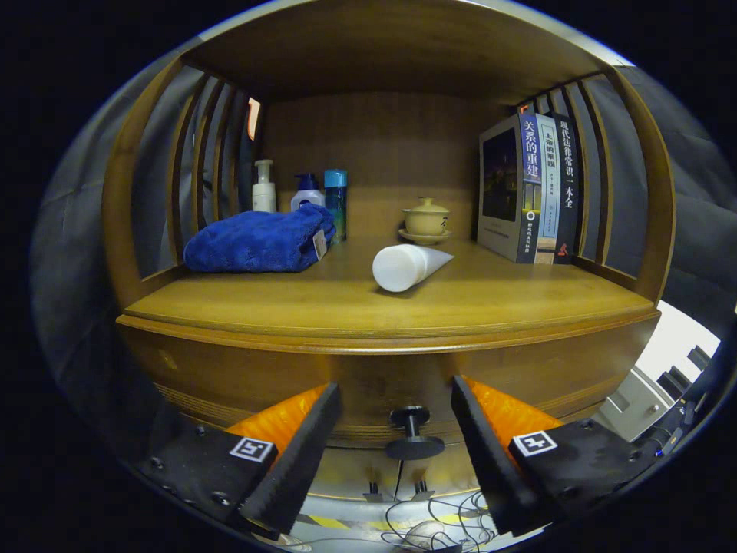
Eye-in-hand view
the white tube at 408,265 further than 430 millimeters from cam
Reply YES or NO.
NO
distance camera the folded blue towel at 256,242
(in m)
Maybe 0.242 meters.
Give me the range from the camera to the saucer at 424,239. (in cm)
41.6 centimeters from the camera.
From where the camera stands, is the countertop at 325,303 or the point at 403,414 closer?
The point at 403,414 is closer to the camera.
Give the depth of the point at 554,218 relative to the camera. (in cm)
26.7 centimeters, roughly.
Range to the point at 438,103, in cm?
Roughly 40.9 centimeters from the viewpoint.
